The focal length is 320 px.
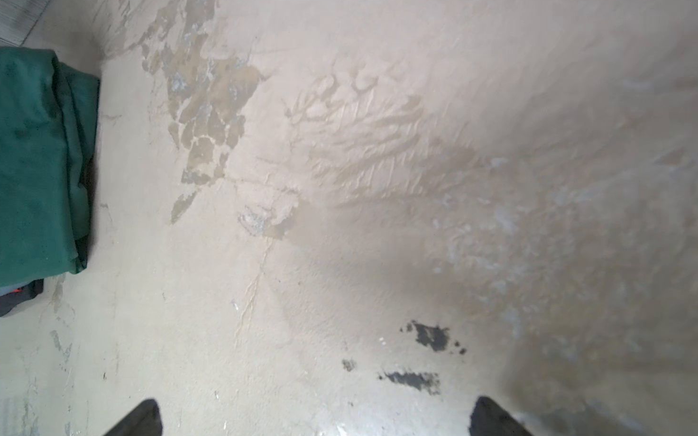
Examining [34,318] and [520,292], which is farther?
[34,318]

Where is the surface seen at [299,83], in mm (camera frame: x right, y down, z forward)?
(-27, -66, 170)

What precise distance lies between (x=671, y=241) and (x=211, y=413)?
0.216m

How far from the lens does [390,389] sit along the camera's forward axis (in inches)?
5.03

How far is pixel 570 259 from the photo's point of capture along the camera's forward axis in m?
0.105

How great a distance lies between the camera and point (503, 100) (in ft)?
0.393

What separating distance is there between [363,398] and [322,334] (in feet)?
0.102

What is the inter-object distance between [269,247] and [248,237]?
0.70 inches

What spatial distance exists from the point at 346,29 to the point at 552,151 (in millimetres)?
104

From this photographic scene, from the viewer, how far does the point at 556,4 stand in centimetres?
11.5

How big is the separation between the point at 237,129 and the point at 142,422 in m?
0.155

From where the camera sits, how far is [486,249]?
117 mm

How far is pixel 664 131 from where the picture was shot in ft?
0.324

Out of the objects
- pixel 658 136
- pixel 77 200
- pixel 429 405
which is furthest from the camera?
pixel 77 200

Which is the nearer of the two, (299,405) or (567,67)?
(567,67)

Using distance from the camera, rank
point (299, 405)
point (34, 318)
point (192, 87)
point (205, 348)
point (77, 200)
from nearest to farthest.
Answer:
point (299, 405) < point (205, 348) < point (192, 87) < point (77, 200) < point (34, 318)

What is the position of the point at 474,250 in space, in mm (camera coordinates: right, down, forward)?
(44, 11, 119)

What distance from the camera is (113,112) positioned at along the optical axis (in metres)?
0.291

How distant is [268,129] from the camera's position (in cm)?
17.8

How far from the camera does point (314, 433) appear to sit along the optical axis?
0.143 m

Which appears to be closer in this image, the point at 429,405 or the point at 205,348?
the point at 429,405

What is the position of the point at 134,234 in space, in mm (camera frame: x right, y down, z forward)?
(-181, 13, 249)

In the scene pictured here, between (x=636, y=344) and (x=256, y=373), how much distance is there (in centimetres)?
15.3
